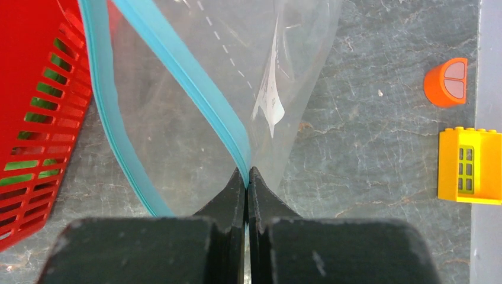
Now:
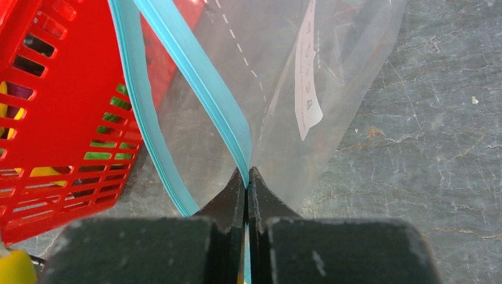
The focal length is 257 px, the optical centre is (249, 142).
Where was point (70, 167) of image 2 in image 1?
out of view
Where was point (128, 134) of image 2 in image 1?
[52, 148]
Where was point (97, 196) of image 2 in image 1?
[21, 222]
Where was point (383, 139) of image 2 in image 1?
[311, 131]
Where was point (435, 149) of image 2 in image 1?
[353, 136]
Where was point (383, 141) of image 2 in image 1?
[311, 133]
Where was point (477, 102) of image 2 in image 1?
[382, 94]
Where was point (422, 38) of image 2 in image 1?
[339, 38]
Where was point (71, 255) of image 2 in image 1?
on the gripper
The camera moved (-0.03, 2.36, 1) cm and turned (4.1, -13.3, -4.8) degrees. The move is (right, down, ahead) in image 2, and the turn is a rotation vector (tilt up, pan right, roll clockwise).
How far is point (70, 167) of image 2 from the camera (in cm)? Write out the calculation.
Same point in image 1: out of view, so can't triangulate
Depth ≈ 24.7 cm
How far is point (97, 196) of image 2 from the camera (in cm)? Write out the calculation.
Same point in image 1: (21, 222)
Lens distortion: small
Without the rotation = (21, 222) rotated by (-4.1, 13.3, 4.8) degrees = (102, 214)
Shift in y = 214 - 196 = 18 px
Pixels from centre = 214 - 142 = 72 px
Depth = (focal length × move down - pixels from centre × move ahead) / shift = (257 × 2.36 - 72 × 1) / 18 = (606.52 - 72) / 18 = 534.52 / 18 = 29.7 cm
